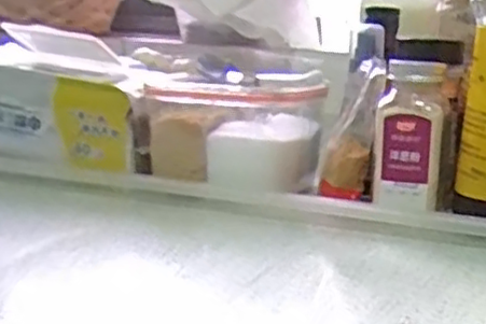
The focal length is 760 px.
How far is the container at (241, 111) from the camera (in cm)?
61.3
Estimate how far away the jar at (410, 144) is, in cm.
54.9
